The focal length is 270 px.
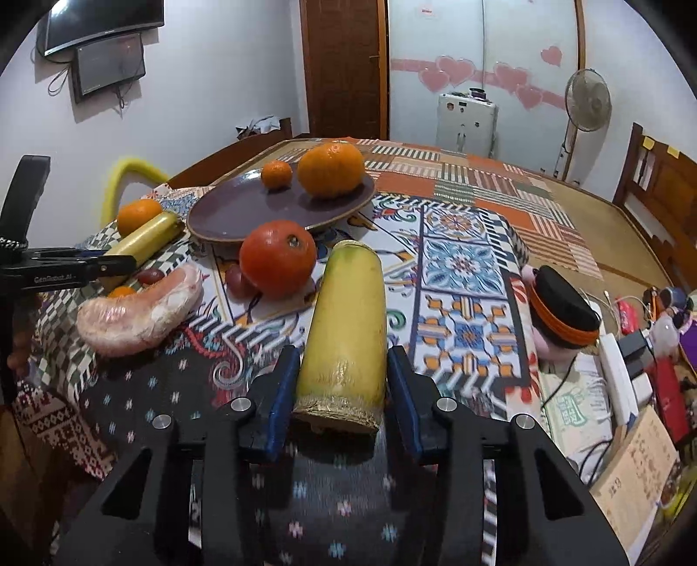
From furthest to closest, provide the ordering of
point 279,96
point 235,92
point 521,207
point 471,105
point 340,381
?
point 279,96 → point 235,92 → point 471,105 → point 521,207 → point 340,381

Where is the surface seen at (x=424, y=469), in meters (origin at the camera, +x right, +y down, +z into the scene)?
(0.037, 0.079, 0.095)

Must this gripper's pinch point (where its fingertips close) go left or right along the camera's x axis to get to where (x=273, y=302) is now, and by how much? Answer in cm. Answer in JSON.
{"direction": "left", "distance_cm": 4.5}

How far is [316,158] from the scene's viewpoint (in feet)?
0.76

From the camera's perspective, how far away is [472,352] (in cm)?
13.8

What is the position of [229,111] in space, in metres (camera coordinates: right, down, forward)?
(-0.795, -1.281, 1.512)

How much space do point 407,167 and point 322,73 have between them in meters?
2.13

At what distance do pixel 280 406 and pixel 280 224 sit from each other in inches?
4.39

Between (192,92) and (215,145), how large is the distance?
444mm

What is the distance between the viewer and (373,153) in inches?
39.44

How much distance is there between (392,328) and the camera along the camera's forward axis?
15.6 centimetres

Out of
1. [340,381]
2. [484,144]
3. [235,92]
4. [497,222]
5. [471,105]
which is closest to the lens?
[340,381]

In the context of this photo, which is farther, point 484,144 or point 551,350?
point 484,144

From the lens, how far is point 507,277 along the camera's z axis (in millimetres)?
179

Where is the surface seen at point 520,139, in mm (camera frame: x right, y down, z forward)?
(1329, -1101, 1430)

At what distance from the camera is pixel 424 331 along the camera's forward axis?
0.15 meters

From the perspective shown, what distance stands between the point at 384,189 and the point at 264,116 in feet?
6.05

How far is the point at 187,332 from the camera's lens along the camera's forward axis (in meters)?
0.15

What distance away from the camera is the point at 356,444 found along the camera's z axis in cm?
10.7

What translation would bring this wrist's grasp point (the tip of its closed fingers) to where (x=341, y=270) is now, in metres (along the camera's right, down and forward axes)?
(-0.001, -0.046, 0.013)

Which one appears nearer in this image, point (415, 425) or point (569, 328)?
point (415, 425)

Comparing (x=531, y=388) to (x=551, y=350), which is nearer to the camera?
(x=531, y=388)

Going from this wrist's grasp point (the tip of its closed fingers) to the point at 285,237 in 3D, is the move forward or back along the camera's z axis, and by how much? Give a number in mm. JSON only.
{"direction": "forward", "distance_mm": 22}

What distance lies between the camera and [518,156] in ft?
5.00

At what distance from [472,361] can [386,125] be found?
82.81 inches

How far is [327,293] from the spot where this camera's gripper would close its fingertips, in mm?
35

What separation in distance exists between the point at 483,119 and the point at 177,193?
162.8cm
